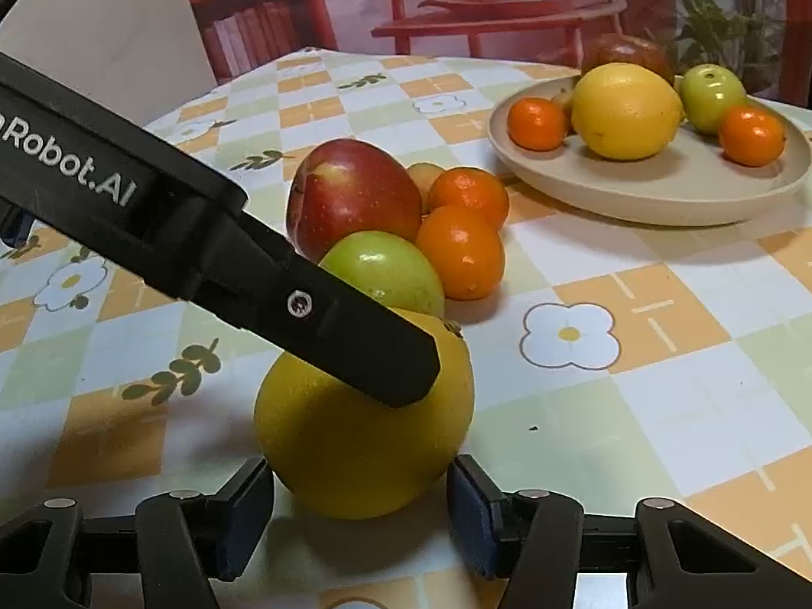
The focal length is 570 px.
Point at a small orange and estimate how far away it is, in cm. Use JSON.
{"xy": [456, 239], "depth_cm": 22.2}
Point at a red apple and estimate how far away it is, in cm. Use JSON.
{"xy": [349, 187], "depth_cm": 23.0}
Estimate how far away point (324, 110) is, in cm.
46.8
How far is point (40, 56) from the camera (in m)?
1.07
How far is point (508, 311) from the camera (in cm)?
22.7
